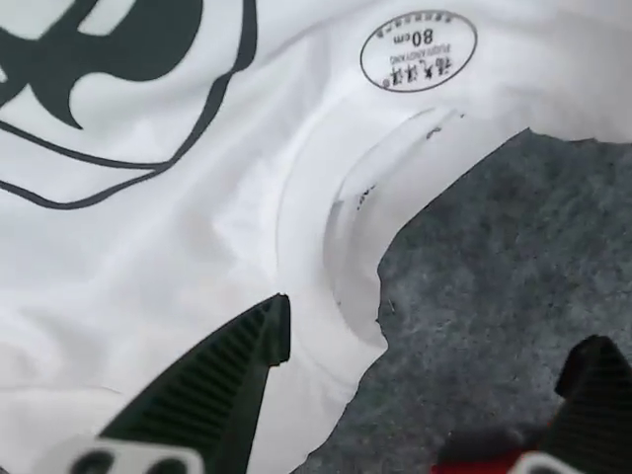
The point at (163, 209) appears at a camera distance of 158 mm.
The point at (424, 317) appears at a camera distance of 180 mm.
The point at (567, 39) appears at a camera distance of 146 mm.
The point at (525, 381) appears at a camera distance of 194 mm.
The point at (78, 307) appears at a camera distance of 169 mm.
The point at (215, 419) appears at a camera distance of 87 mm.
The camera is separated from the point at (306, 125) by 151 mm.
The estimated distance from the point at (567, 39) to the point at (525, 381) is 136 mm.
